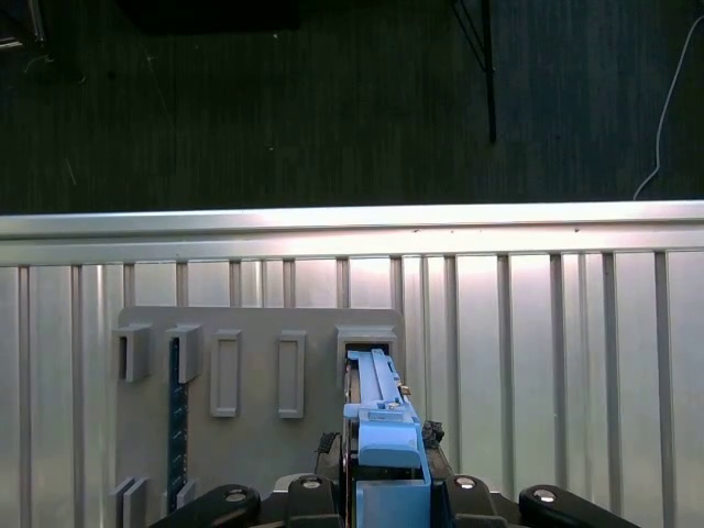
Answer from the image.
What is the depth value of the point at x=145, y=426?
31.1 cm.
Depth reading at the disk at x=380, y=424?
13.2 cm.
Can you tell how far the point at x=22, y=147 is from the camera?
114.5 cm.
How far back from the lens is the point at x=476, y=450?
32.1 cm.
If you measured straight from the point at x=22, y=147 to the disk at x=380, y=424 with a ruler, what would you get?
139.7 cm.
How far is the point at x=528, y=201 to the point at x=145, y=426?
109.2 cm.
